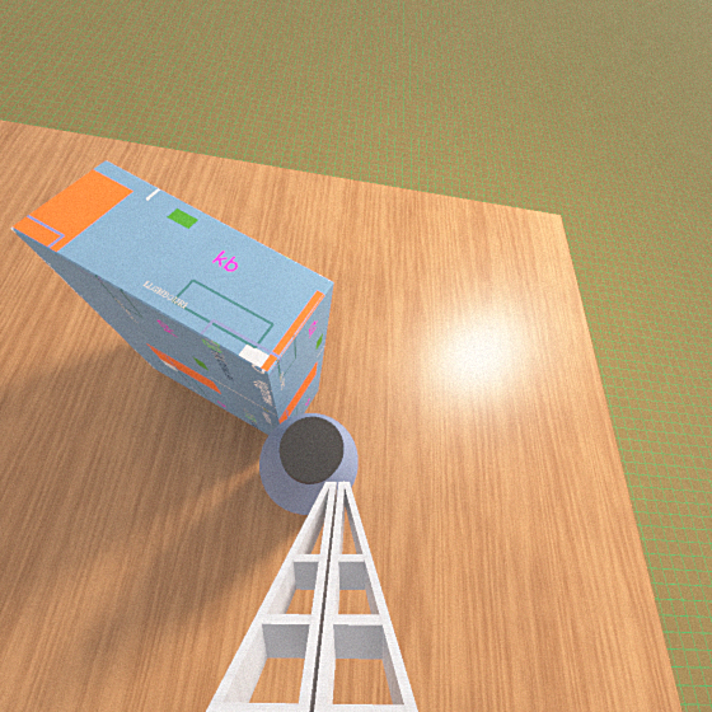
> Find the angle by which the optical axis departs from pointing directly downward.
~25°
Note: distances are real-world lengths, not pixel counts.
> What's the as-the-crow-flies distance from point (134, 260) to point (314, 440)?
~5 inches
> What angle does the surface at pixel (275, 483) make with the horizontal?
~62°
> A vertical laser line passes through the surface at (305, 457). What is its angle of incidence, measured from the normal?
~0°
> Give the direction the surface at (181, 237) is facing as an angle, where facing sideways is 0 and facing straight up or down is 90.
~90°
